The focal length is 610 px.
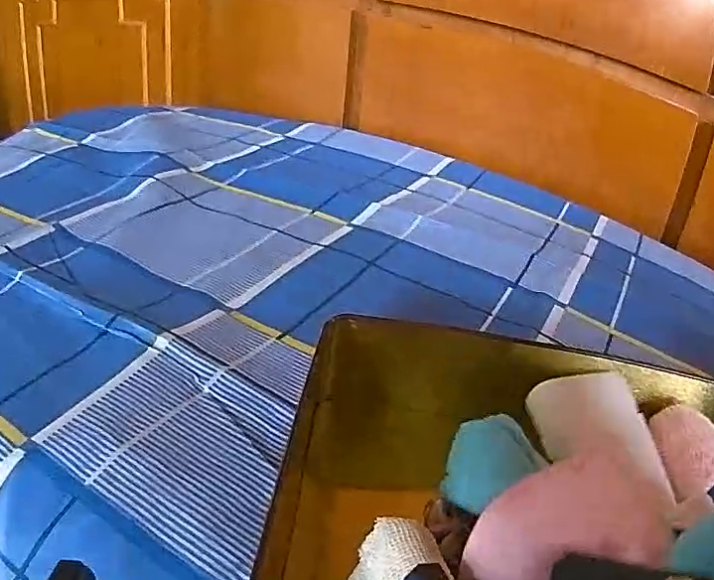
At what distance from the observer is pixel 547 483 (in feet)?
0.609

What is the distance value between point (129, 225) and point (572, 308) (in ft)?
1.101

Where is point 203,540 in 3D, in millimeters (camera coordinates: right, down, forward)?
(-60, 99, 222)

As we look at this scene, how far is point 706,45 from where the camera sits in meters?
0.488

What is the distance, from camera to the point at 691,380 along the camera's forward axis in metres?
0.287

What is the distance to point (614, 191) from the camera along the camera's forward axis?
60.1 centimetres

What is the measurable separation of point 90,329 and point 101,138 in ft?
1.244

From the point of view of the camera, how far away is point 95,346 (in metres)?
0.317

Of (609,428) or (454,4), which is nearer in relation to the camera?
(609,428)

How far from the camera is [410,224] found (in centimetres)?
50.0

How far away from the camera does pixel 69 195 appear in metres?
0.494

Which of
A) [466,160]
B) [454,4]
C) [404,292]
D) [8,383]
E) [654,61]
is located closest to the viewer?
[8,383]

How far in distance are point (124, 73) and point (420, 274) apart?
119.3 centimetres

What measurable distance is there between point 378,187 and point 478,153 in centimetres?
16.2

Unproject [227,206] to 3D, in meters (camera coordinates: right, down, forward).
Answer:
(-0.104, -0.071, 0.496)

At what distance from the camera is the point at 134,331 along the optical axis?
0.328m

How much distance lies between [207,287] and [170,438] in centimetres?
13.8

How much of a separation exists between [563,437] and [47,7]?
163.0 centimetres

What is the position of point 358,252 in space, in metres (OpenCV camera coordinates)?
(0.002, -0.027, 0.450)

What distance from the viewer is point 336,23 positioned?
0.680 metres

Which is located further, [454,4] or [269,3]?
[269,3]

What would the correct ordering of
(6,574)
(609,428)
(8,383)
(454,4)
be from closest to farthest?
1. (6,574)
2. (609,428)
3. (8,383)
4. (454,4)

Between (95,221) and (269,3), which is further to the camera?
(269,3)
